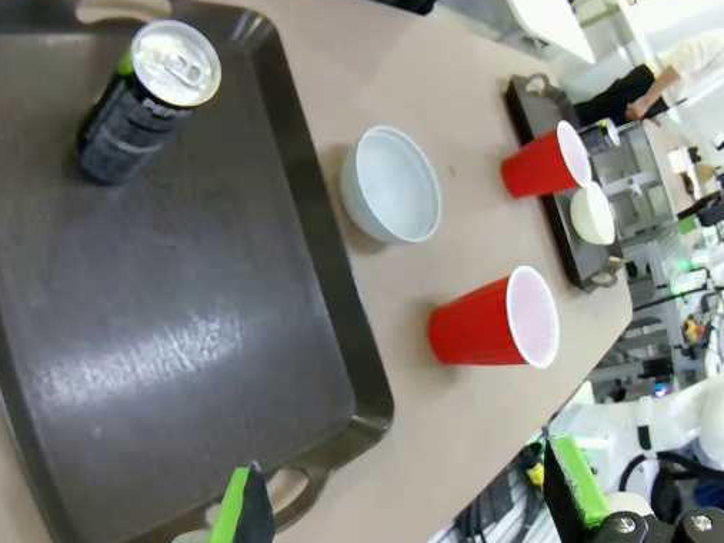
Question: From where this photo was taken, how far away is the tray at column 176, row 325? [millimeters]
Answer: The camera is separated from the tray at column 176, row 325 by 340 millimeters.

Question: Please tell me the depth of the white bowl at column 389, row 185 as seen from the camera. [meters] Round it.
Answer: The estimated depth of the white bowl at column 389, row 185 from the camera is 0.51 meters.

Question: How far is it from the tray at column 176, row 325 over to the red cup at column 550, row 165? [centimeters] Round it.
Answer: As the crow flies, the tray at column 176, row 325 to the red cup at column 550, row 165 is 55 centimeters.

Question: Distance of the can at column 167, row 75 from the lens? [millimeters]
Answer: In this image, the depth of the can at column 167, row 75 is roughly 235 millimeters.

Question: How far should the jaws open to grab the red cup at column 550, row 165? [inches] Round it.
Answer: The width of the red cup at column 550, row 165 is 3 inches.

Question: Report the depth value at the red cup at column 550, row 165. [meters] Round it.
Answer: The depth of the red cup at column 550, row 165 is 0.68 meters.

